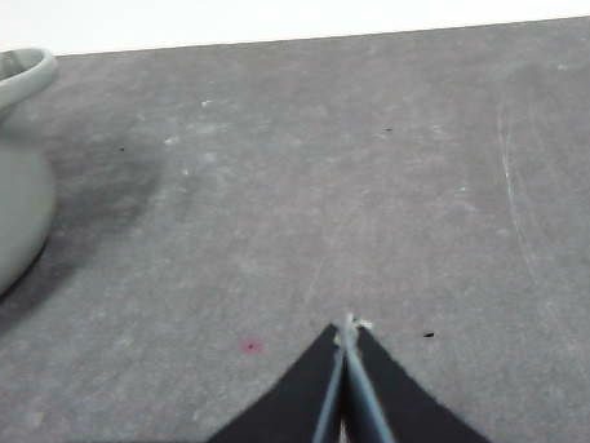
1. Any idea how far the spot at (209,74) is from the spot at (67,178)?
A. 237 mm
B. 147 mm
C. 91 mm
A
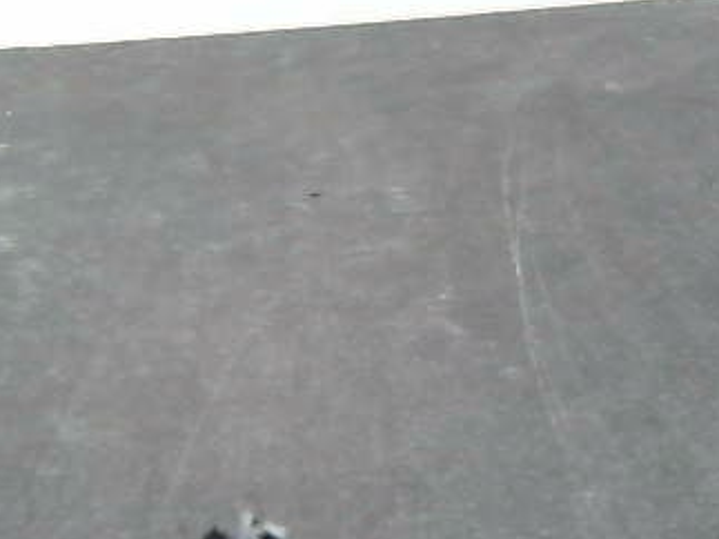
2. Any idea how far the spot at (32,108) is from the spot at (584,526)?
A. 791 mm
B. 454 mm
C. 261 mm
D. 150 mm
B
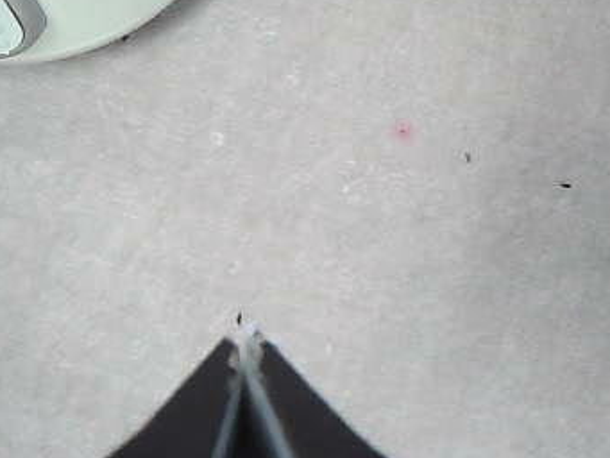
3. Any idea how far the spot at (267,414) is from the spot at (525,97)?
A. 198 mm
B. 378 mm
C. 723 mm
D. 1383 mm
B
